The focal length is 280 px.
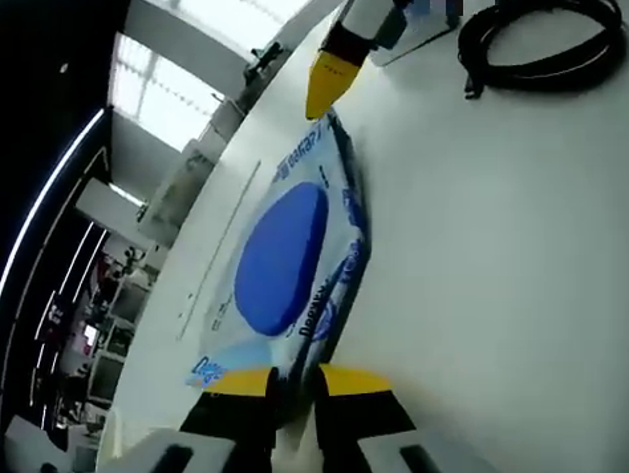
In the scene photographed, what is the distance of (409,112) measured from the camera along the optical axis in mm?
184

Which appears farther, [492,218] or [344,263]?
[344,263]

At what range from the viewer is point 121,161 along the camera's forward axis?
4.606 m

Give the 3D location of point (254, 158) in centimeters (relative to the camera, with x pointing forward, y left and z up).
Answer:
(49.7, 11.1, 14.3)

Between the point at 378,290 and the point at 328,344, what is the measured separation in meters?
0.038

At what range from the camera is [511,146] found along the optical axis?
0.104m

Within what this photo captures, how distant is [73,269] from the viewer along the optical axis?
152.02 inches

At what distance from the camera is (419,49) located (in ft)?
0.714

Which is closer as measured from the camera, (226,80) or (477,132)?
(477,132)

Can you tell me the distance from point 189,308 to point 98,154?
222.60 inches

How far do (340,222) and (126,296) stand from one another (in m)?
2.898

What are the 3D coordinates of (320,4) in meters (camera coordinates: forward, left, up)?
(1.760, -0.071, 1.932)

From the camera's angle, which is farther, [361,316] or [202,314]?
[202,314]

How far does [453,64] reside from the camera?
0.167 m

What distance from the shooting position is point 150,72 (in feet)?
9.120

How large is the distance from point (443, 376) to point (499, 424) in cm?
3.0

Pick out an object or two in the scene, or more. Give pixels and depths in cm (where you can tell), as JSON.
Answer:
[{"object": "coiled black cable", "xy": [543, 32]}, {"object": "flat packet", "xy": [288, 251], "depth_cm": 17.7}, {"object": "white table", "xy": [547, 298]}]

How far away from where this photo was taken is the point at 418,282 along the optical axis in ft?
0.381
